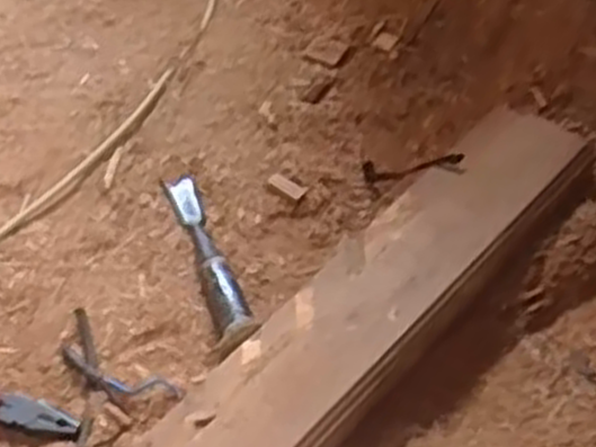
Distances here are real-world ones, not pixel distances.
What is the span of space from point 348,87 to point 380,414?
16.44 inches

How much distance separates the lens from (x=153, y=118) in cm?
104.2

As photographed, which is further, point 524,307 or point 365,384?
point 524,307

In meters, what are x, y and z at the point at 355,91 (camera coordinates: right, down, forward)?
(0.067, -0.153, 1.053)

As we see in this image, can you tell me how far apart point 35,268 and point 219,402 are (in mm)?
266

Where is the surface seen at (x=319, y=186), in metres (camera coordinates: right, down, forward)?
(0.023, -0.039, 0.951)

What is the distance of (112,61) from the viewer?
1.125 metres

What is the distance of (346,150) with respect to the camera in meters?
1.006

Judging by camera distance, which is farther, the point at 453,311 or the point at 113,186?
the point at 113,186

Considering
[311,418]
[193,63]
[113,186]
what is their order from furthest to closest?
[193,63], [113,186], [311,418]

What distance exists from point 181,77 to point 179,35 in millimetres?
82

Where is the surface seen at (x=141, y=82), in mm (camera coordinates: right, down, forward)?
(-188, -169, 1089)

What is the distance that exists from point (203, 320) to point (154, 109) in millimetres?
304

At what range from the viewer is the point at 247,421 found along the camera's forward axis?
0.748m

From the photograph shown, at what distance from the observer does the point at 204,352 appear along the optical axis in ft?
2.759

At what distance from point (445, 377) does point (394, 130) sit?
312 millimetres

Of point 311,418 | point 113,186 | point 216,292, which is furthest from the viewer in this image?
point 113,186

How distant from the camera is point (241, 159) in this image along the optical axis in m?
0.997

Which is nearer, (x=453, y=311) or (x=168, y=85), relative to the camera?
(x=453, y=311)

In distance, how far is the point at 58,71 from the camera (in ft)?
3.659

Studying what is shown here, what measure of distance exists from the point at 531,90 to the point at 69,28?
1.927ft

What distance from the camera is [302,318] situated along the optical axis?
0.804 meters

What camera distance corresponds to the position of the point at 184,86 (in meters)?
1.076
